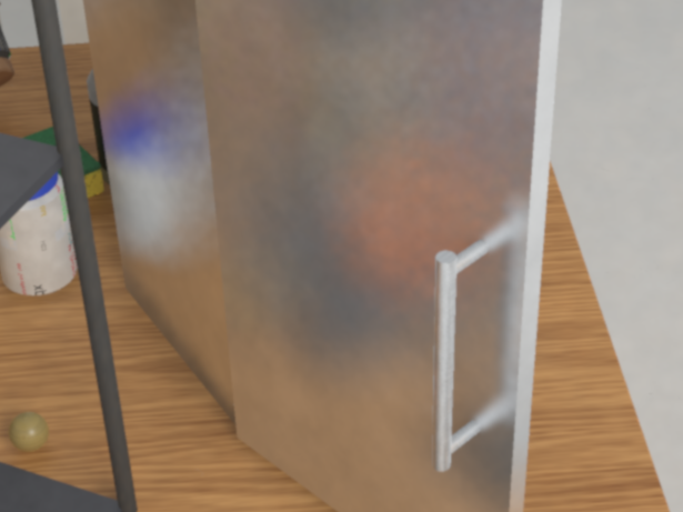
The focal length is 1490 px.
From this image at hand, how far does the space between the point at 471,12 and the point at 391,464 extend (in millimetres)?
358

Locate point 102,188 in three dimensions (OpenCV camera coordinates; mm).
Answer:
(-220, -62, 1370)

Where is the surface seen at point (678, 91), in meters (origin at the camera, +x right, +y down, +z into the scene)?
(0.596, -0.291, 2.651)

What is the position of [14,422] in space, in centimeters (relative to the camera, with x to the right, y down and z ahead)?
(-24.2, 12.4, 110.1)

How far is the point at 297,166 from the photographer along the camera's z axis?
893 millimetres

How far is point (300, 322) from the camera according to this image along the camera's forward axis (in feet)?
3.20

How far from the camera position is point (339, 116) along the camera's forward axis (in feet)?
2.75

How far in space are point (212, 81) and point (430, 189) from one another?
0.591 ft

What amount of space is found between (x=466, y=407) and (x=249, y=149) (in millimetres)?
207

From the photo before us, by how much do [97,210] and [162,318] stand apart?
19.4cm

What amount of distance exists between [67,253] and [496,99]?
599 millimetres

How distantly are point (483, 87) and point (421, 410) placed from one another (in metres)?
0.25

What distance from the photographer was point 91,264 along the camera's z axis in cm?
92.0

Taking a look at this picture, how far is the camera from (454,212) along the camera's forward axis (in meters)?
0.81

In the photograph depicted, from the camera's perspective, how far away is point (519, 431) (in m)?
0.86

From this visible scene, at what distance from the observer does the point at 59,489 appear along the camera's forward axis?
1.07m

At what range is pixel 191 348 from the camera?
1.16m

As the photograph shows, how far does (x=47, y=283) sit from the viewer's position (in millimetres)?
1246
